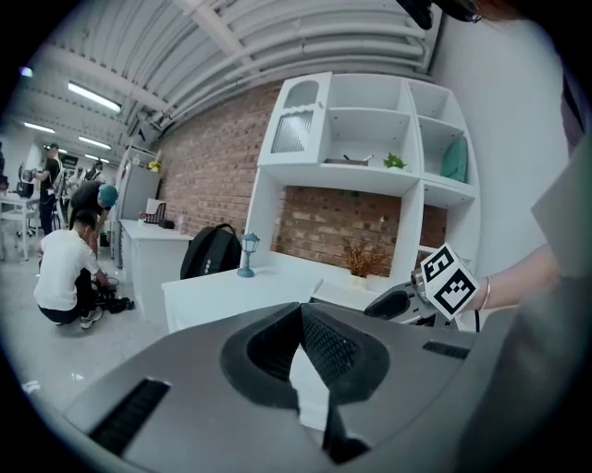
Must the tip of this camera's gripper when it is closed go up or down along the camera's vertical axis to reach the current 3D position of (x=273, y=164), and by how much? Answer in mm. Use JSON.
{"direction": "up", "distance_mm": 366}

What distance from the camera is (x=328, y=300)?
326 millimetres

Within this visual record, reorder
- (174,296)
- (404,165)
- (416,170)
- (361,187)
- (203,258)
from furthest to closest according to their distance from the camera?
(203,258), (361,187), (404,165), (416,170), (174,296)

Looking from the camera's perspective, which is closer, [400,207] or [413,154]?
[413,154]

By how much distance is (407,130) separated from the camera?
460 millimetres

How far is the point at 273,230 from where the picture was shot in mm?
842

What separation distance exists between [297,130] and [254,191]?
0.35m

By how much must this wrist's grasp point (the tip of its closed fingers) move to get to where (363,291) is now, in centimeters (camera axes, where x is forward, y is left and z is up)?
(31.1, -21.2, -13.8)

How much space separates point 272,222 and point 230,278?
1.362 feet

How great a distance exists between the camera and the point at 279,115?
1.934ft

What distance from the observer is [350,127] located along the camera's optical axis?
602 mm

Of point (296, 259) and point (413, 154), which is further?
point (296, 259)

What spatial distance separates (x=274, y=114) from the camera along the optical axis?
0.60m

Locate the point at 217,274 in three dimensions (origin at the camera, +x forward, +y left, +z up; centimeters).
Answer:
(49.6, 31.5, -16.1)

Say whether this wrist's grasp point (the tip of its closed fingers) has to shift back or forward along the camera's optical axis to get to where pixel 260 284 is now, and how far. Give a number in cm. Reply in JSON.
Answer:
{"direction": "forward", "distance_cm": 40.5}

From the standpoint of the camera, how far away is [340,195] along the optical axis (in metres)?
0.79

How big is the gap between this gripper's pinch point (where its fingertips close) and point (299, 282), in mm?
542

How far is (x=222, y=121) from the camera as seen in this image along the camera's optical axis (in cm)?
120.3

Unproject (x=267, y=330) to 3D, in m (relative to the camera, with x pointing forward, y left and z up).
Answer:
(0.065, 0.016, -0.052)

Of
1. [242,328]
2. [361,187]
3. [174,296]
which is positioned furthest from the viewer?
[361,187]

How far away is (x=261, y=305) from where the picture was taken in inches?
14.53

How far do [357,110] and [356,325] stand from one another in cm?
78.1

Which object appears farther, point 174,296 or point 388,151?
point 388,151

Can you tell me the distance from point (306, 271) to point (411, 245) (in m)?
0.52

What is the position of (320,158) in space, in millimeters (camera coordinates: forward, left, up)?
(540, -95, 319)

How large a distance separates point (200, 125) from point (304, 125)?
1.84 meters
